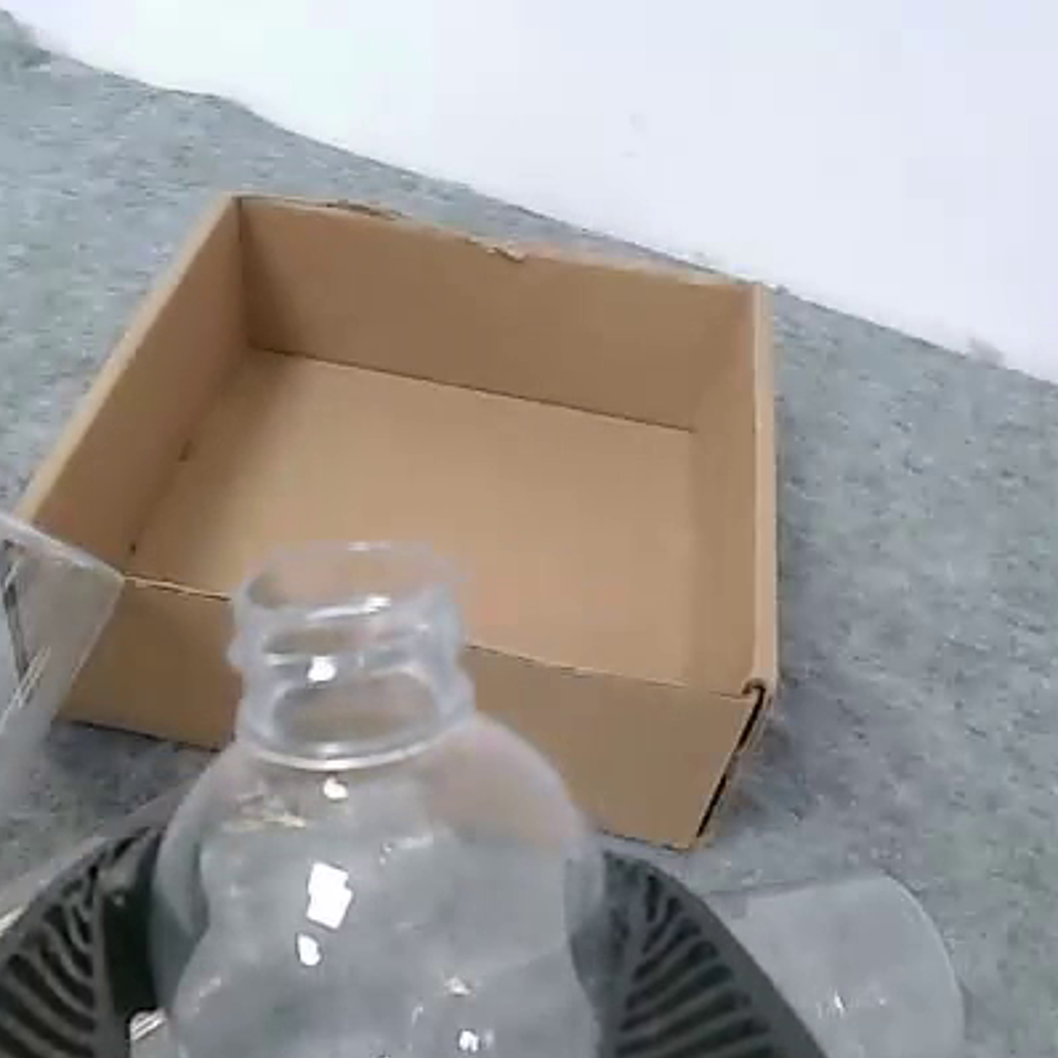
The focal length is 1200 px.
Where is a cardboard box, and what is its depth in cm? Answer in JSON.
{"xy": [498, 312], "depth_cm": 35.0}
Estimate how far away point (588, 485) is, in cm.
34.5
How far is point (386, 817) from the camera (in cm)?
11.2
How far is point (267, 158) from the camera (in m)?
0.47
